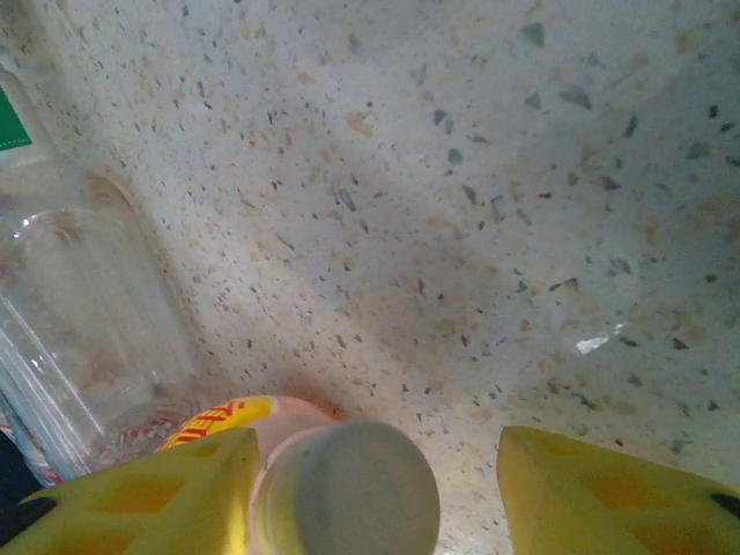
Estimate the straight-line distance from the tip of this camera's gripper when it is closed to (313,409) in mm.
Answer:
33

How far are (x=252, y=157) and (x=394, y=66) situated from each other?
4.6 cm

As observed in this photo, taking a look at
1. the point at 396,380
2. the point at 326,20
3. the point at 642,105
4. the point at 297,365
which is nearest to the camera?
the point at 642,105

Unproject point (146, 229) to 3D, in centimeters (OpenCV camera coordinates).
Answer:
(-8.1, -1.9, 16.1)

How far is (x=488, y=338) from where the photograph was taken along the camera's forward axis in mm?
87

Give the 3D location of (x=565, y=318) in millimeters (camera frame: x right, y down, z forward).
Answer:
(32, 6, 75)

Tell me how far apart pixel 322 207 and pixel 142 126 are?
2.69 inches

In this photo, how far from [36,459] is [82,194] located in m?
0.091

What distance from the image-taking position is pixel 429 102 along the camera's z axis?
7.2 cm

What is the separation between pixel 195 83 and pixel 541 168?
8.2 centimetres

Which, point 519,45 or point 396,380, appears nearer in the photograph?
point 519,45

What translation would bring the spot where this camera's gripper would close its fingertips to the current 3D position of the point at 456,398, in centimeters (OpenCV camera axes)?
(1.8, -0.8, 0.9)

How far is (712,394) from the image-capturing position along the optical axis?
66 mm

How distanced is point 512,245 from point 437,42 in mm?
33

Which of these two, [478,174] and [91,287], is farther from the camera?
[91,287]

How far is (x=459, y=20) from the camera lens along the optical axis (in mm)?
63

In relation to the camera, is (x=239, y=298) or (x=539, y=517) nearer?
(x=539, y=517)

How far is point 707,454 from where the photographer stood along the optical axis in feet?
0.234

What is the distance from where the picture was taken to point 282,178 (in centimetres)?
10.2

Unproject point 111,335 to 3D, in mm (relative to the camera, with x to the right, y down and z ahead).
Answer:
(-89, 18, 154)

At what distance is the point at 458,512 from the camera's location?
124mm

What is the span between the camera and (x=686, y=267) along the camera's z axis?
2.37 inches

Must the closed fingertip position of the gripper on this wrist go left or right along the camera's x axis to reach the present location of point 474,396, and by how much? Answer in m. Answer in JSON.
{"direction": "right", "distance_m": 0.021}

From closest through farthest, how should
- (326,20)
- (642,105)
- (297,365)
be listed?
(642,105) < (326,20) < (297,365)

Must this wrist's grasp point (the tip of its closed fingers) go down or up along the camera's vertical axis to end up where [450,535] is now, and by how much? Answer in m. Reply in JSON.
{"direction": "down", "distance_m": 0.040}

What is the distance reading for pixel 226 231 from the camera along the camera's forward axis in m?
0.128

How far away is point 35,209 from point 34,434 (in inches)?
2.81
